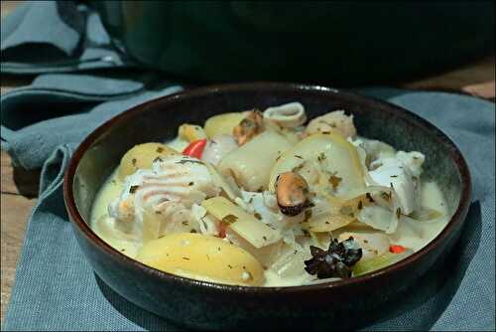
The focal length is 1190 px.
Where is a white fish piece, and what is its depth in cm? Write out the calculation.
Pixel: (164, 197)
Endpoints: (118, 220), (209, 172)
Size in pixels = √((209 − 118)² + (220 − 172)²) = 103 px
Real size ≈ 4.9 cm
Depth = focal length × real size ÷ size in pixels = 1190 × 4.9 ÷ 103 = 56.6 cm
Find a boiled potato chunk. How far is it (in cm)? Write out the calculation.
Pixel: (202, 258)
Endpoints: (142, 248), (263, 270)
Size in pixels = √((263 − 142)² + (270 − 248)²) = 123 px
Real size ≈ 5.5 cm
Depth = focal length × real size ÷ size in pixels = 1190 × 5.5 ÷ 123 = 53.2 cm
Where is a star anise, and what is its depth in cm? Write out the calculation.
Pixel: (333, 259)
Endpoints: (305, 269), (361, 249)
Size in pixels = √((361 − 305)² + (269 − 249)²) = 59 px
Real size ≈ 2.7 cm
Depth = focal length × real size ÷ size in pixels = 1190 × 2.7 ÷ 59 = 54.5 cm
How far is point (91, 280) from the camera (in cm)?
57.3
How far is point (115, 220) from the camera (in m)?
0.572
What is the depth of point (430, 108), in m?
0.744
